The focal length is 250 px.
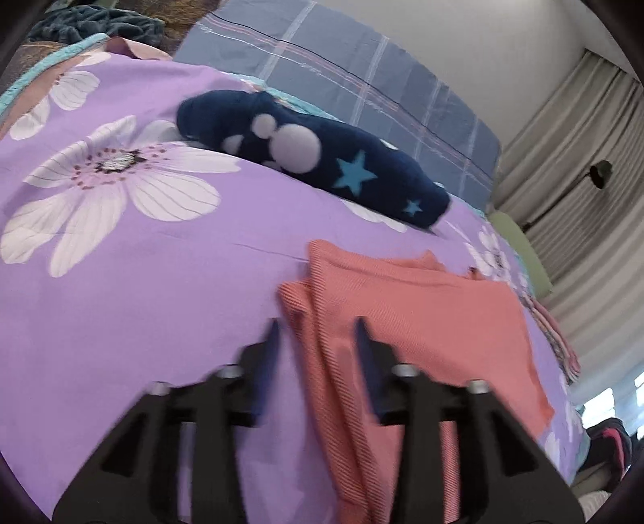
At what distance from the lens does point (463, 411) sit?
0.061 metres

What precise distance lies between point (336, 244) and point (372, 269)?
0.039 metres

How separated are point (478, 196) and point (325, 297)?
122.6cm

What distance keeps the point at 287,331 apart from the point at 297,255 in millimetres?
59

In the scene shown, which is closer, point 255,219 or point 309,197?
point 255,219

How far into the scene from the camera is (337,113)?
25.65 inches

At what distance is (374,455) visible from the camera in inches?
3.39

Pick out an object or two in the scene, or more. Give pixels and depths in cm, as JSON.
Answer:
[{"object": "purple bedspread", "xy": [181, 282], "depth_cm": 11.8}]

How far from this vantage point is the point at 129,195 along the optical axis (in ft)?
0.449

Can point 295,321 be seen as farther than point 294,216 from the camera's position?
No

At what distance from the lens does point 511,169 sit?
118.6 centimetres

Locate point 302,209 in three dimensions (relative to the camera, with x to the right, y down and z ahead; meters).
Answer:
(-0.015, -0.046, 0.215)

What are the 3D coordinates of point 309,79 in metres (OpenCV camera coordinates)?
(-0.028, -0.535, 0.585)

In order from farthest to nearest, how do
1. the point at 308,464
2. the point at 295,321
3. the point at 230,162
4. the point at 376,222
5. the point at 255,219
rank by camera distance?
1. the point at 376,222
2. the point at 230,162
3. the point at 255,219
4. the point at 295,321
5. the point at 308,464

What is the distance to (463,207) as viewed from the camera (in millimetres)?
664

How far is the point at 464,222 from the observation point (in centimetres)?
58.9

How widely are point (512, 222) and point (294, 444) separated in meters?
1.500

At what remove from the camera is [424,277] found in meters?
0.209
